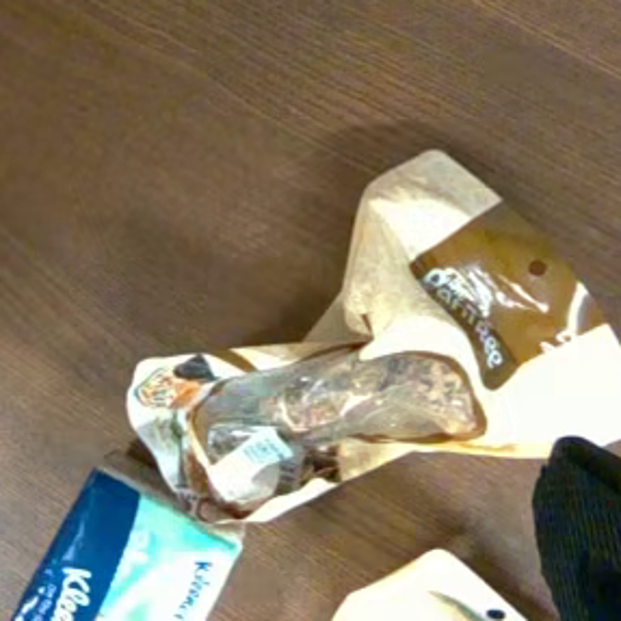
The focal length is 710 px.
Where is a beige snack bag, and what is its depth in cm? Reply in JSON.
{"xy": [459, 358], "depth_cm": 29.9}
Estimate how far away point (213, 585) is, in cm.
29.4
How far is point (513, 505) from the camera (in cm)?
33.5
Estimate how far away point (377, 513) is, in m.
0.34
